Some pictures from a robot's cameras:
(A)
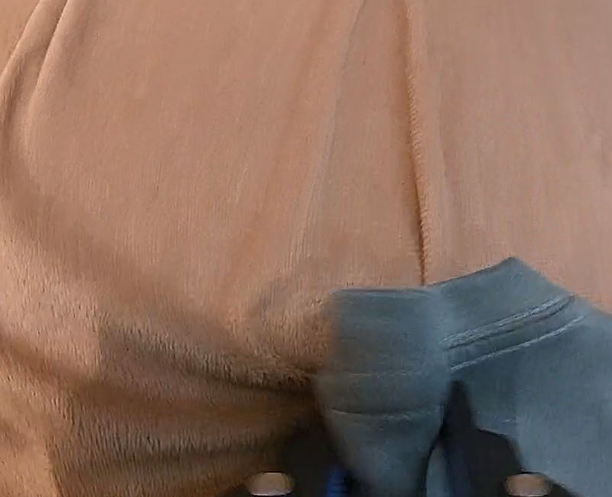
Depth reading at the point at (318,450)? 9.1cm
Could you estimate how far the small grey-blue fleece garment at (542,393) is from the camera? 11.9cm
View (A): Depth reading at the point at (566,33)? 21.2cm
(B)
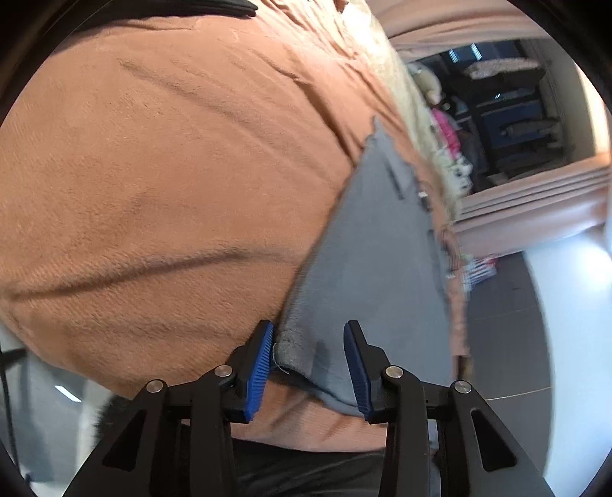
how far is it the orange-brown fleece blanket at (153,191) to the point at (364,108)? 54.5cm
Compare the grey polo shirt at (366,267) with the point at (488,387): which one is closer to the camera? The grey polo shirt at (366,267)
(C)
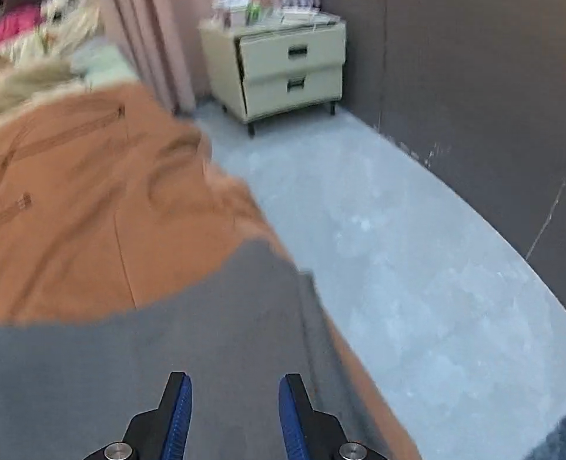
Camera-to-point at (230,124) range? 150.3cm
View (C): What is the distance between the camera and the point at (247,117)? 132.4cm
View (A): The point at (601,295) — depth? 16.0cm
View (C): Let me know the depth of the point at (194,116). 151.8cm
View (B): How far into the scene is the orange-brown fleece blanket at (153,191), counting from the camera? 8.7cm
